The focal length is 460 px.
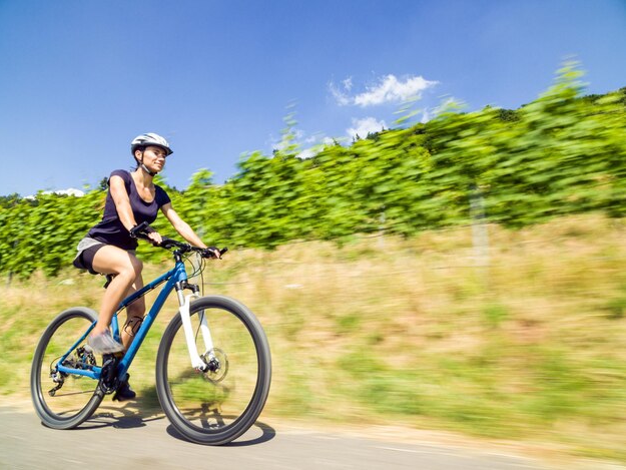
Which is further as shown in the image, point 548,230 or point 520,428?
point 548,230

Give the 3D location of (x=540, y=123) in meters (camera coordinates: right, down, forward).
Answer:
(2.40, -1.17, 4.89)

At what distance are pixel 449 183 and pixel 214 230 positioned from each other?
458cm

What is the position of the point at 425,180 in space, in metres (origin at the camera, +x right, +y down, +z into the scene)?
(1.39, -0.67, 5.74)

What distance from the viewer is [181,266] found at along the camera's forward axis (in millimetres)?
3581

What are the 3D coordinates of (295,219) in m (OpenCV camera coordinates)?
(-0.27, -0.24, 7.31)

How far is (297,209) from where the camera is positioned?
726 cm

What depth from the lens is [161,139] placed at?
3880 millimetres

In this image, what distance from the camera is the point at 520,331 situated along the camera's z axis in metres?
3.99

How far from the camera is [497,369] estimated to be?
3636 mm

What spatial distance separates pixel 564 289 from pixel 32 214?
12.3 meters

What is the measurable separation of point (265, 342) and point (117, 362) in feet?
5.02

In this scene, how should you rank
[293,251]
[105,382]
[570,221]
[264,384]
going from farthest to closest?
[293,251] → [570,221] → [105,382] → [264,384]

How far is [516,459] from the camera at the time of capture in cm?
257

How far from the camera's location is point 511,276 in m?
4.63

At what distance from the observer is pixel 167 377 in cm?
343

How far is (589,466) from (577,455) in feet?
0.60

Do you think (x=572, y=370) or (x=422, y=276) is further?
(x=422, y=276)

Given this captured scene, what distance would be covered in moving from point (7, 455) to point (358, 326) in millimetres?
3172

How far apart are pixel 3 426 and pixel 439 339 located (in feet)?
12.6

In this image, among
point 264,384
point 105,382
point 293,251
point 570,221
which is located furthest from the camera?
point 293,251

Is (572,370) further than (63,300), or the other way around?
(63,300)

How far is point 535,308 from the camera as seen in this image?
416 centimetres
